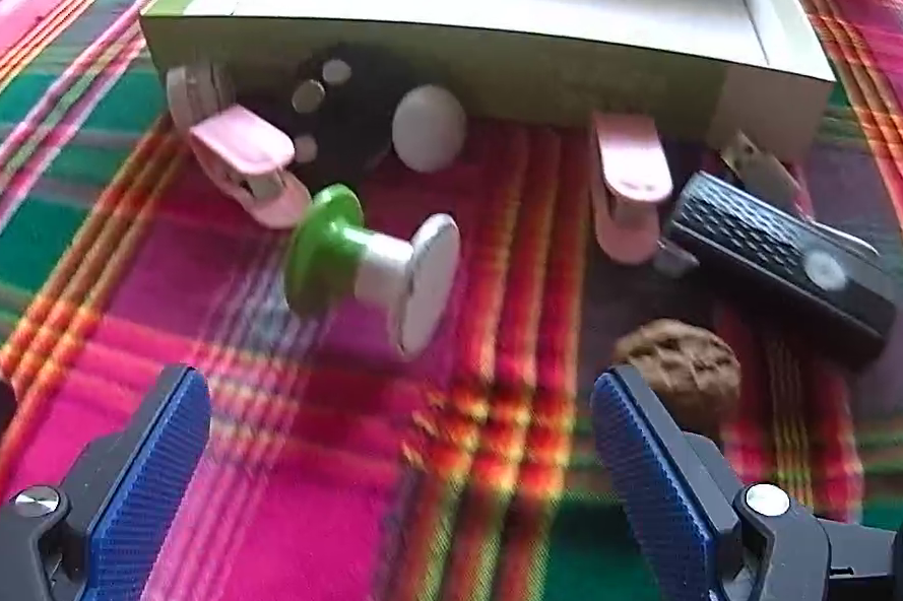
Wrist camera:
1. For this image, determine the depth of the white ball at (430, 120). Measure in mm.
That's 177 millimetres.
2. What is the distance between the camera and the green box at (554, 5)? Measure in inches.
Its depth is about 9.9 inches.
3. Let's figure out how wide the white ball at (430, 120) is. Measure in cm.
2.1 centimetres, roughly.
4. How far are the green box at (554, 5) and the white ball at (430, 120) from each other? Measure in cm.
11.2 centimetres or so.
